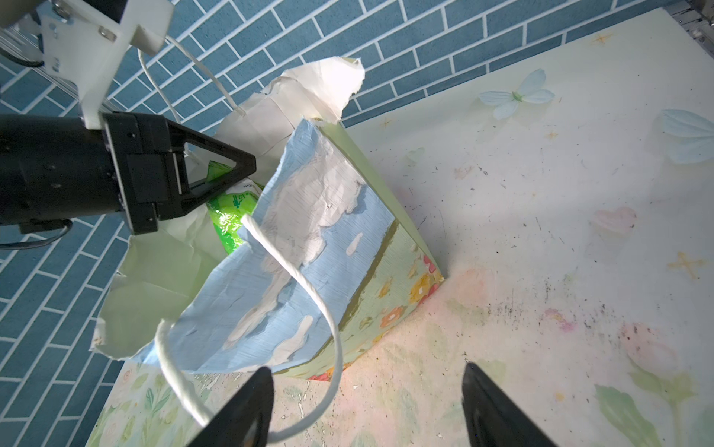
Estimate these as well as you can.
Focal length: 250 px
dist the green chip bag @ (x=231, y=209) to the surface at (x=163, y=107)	69.3 cm.
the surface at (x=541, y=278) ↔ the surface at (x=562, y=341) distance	6.6 cm.
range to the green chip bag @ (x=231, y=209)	20.7 cm.
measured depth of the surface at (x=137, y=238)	21.4 cm.
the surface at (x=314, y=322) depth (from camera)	21.2 cm.
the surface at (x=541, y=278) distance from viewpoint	30.1 cm.
